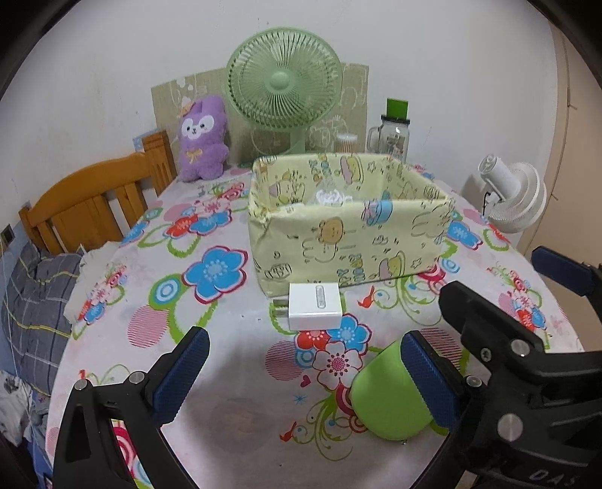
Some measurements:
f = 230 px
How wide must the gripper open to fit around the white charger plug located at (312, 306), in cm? 4.2
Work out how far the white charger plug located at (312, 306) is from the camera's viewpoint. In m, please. 0.193
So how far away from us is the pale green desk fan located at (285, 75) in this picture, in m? 0.291
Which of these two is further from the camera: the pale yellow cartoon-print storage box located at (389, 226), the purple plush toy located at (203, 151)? purple plush toy
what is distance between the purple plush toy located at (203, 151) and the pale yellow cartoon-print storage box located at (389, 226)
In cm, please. 47.2
